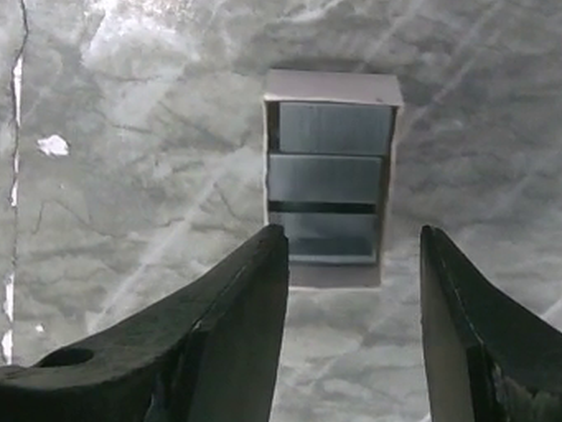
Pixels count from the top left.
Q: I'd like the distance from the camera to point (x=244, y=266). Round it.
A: 5 in.
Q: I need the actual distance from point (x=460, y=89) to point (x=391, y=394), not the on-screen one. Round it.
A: 4 in.
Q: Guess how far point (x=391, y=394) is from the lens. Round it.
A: 8 in.
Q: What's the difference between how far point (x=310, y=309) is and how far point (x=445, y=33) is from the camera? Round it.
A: 2 in.
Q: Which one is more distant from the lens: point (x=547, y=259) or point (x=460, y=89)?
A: Point (x=547, y=259).
